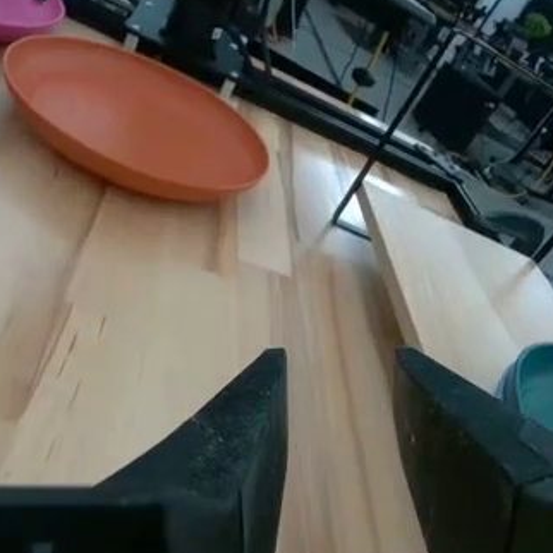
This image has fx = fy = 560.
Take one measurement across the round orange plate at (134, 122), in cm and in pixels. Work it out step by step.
Actual span ≈ 18.4 cm
Opposite edges: (6, 57), (254, 182)
Span in pixels = √((254 - 6)² + (182 - 57)²) = 278 px
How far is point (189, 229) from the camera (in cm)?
36.4
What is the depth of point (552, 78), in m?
3.655
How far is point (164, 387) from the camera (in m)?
0.258
